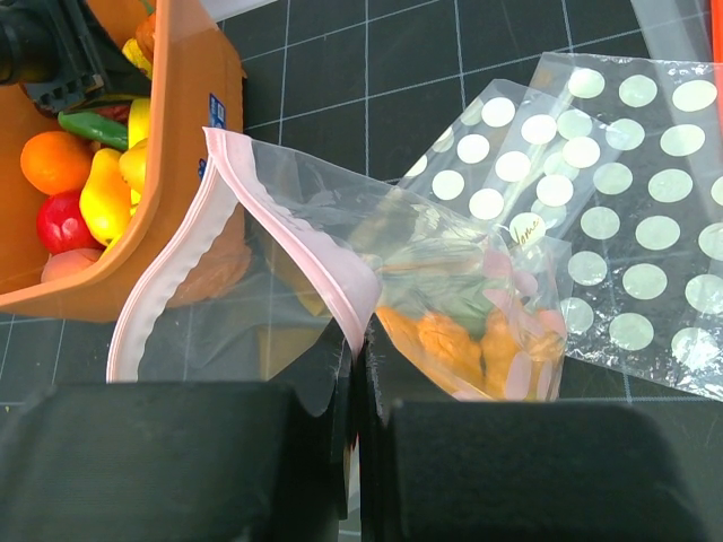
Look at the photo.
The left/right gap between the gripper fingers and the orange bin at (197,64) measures 16 cm to the left.
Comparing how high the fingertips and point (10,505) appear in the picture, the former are higher.
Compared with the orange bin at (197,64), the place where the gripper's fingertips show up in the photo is lower.
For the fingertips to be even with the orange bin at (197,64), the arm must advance 34 cm.
